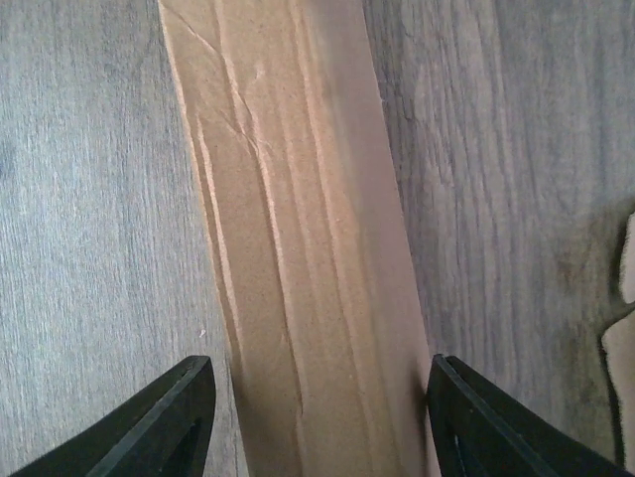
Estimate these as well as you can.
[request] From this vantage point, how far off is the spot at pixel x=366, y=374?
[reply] 8.3 cm.
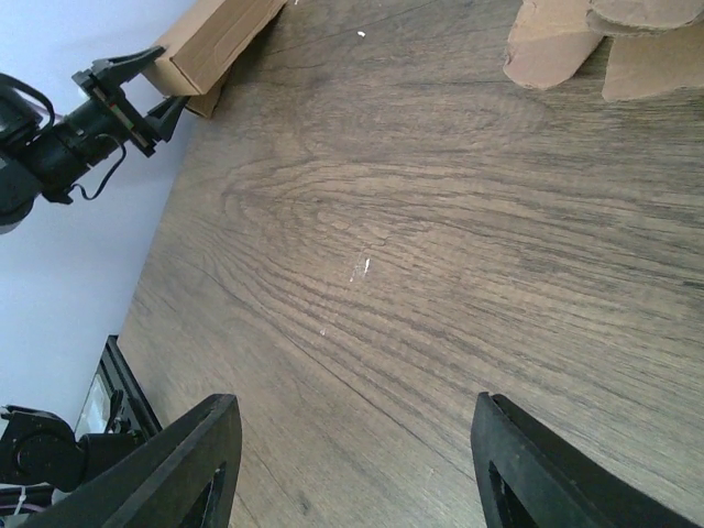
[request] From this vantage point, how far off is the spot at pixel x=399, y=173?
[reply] 31.5 cm.
